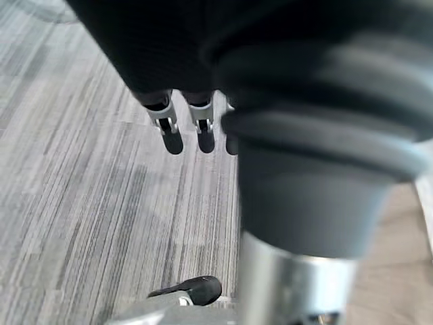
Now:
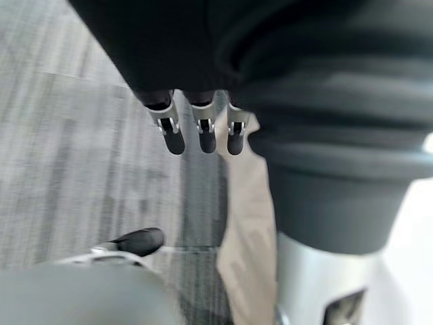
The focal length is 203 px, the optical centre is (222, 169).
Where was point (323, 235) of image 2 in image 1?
on the gripper
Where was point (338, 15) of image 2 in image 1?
on the gripper
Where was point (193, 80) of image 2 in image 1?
on the gripper
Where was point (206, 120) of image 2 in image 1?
on the gripper
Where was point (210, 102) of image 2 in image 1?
on the gripper
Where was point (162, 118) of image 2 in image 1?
on the gripper
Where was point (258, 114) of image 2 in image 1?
on the gripper
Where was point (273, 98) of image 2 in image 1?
on the gripper
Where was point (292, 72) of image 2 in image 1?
on the gripper
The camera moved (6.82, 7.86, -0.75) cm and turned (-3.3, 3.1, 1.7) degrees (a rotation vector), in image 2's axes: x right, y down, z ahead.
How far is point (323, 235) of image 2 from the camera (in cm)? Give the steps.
Match in image 1: it moves with the camera, so can't triangulate
Depth by eye ~ 7.1 cm
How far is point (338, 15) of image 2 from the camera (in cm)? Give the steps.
Match in image 1: it moves with the camera, so can't triangulate
Depth by eye ~ 4.3 cm
